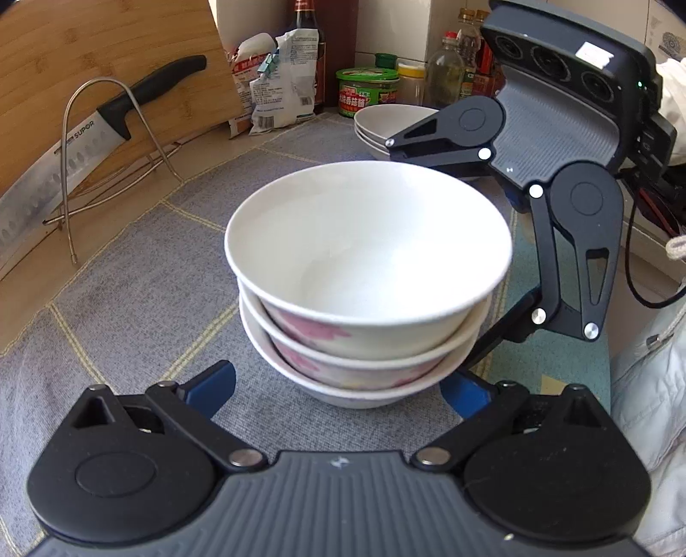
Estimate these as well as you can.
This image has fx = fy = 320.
<question>please estimate depth for the spot at pixel x=229, y=328
I need it in centimetres. Number only.</question>
<answer>19</answer>
<question>For this image, is the spot at pixel x=419, y=424 less than 30 centimetres away from the camera? (yes/no)</question>
<answer>Yes.</answer>
<question>Range to the spot at pixel x=208, y=28, in centimetres? Number only.</question>
<answer>26</answer>
<question>distance camera the spot at pixel x=183, y=429
I need it in centimetres. Number only.</question>
<answer>7</answer>
<question>Could you work out the distance between the spot at pixel x=593, y=269 and the spot at pixel x=229, y=328, in centimetres? Number only.</question>
<answer>20</answer>
<question>The spot at pixel x=593, y=269 further away than the spot at pixel x=491, y=378? (yes/no)</question>
<answer>No.</answer>
